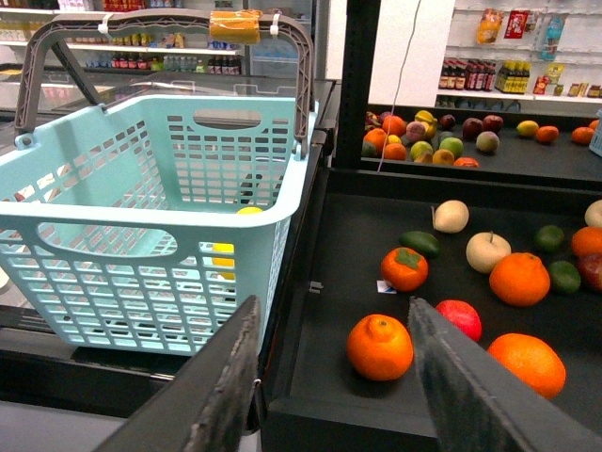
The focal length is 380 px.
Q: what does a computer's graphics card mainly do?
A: renders images for the display
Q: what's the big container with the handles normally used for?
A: carrying shopping
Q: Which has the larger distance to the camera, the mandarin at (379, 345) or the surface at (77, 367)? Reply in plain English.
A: It would be the mandarin at (379, 345).
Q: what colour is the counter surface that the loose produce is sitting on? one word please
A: black
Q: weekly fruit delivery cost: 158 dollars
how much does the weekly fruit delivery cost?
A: the weekly fruit delivery costs 158 dollars.
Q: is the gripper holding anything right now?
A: no, nothing
